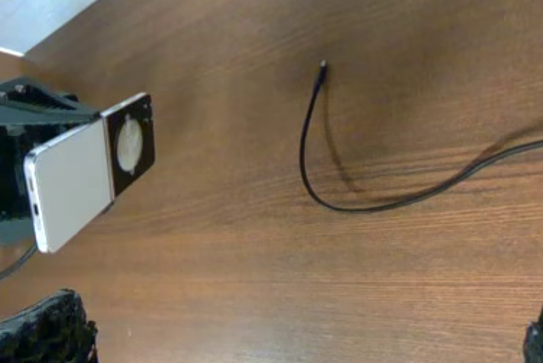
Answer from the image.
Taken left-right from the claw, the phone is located 16.5 centimeters to the left.
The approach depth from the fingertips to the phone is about 23.6 centimeters.
